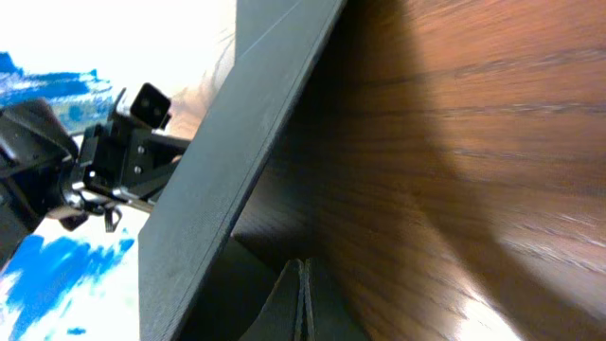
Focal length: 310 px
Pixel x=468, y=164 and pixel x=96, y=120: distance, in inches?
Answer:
approx. 47.7 in
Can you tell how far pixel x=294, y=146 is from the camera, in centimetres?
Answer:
approx. 18.5 cm
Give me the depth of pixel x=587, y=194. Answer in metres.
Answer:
approx. 0.064 m
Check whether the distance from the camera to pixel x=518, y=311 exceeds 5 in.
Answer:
no
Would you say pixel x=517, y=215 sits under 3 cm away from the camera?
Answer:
no
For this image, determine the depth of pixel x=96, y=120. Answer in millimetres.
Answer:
approx. 1032 mm
